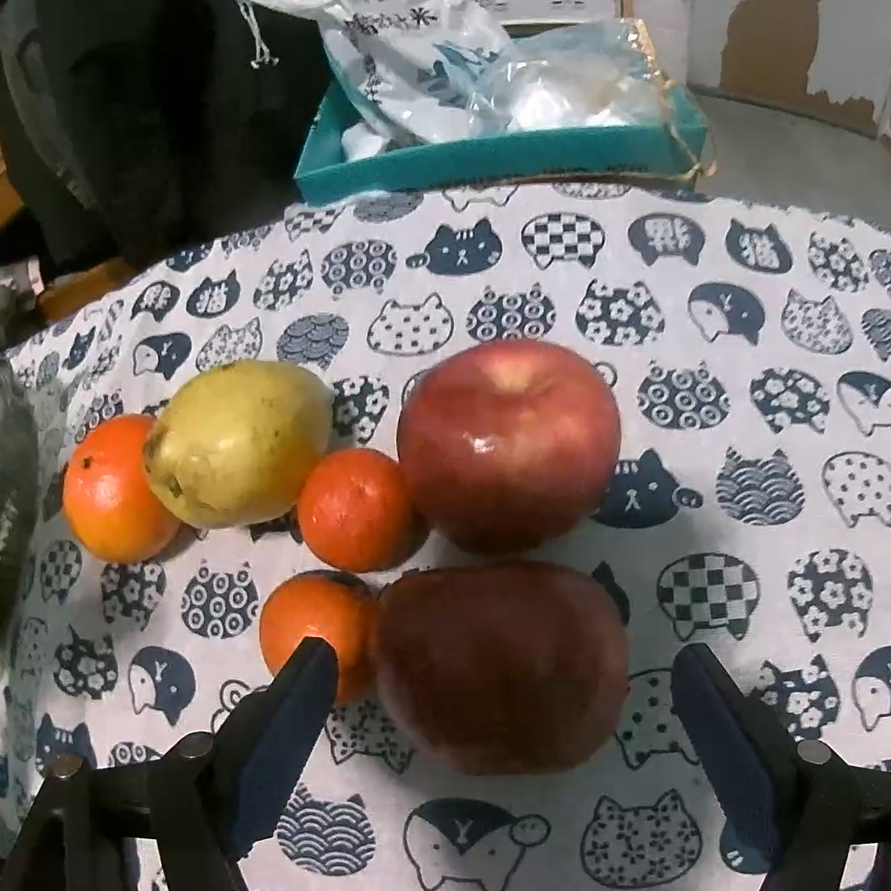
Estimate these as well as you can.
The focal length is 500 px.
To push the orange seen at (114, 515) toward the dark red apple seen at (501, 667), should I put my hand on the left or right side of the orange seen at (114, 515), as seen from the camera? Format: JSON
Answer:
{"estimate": "left"}
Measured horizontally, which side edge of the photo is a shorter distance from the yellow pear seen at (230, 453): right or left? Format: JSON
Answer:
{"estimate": "left"}
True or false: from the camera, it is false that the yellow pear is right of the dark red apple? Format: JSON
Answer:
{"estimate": "true"}
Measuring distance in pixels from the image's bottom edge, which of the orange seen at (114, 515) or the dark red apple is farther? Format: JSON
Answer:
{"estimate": "the orange"}
